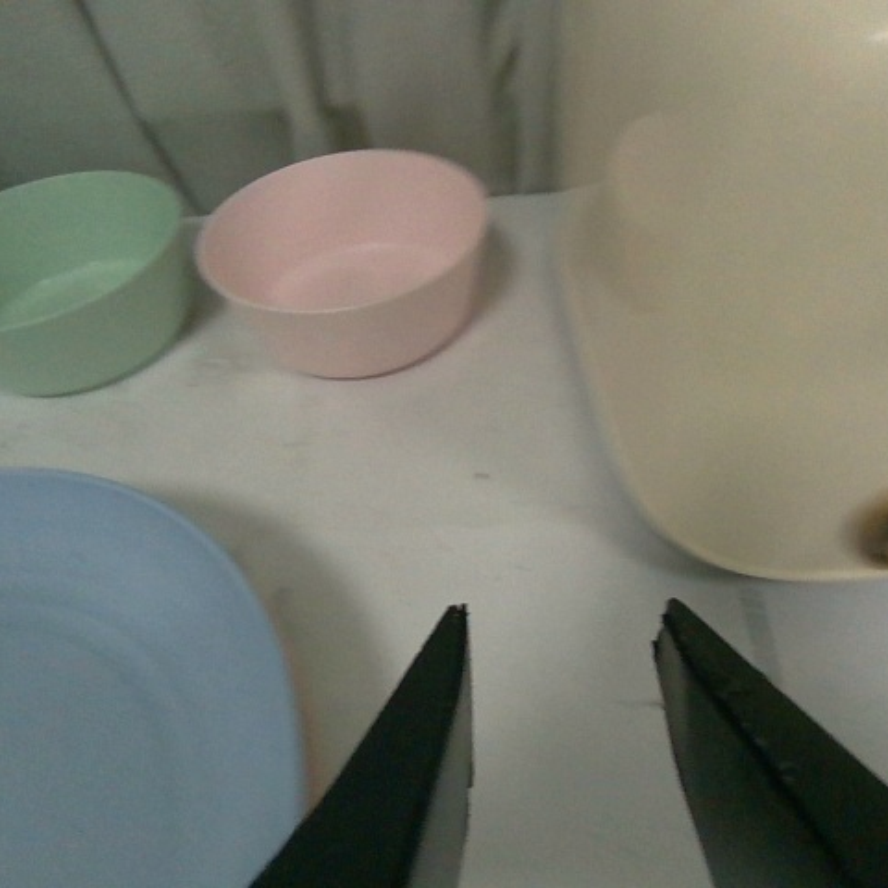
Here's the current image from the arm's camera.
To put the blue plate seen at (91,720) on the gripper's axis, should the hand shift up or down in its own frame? It's down.
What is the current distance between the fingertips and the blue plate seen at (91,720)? Close to 17.4 centimeters.
